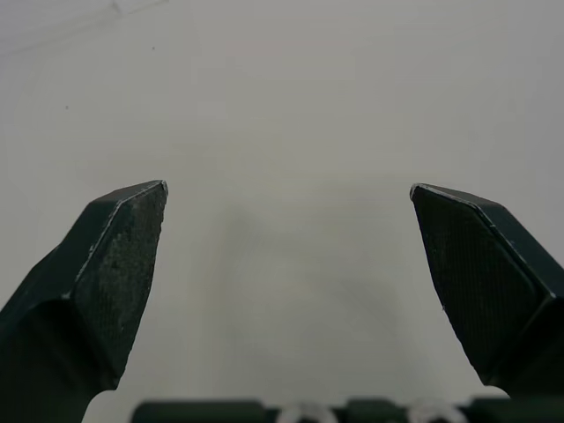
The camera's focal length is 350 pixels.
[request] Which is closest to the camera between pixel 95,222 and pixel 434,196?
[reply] pixel 95,222
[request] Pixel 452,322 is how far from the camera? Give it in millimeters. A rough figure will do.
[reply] 78
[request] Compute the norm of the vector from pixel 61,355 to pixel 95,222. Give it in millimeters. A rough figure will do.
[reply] 23
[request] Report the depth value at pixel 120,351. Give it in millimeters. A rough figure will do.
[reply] 67
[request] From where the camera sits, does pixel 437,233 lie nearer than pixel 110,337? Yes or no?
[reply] no
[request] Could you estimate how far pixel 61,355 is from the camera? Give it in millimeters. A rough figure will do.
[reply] 58
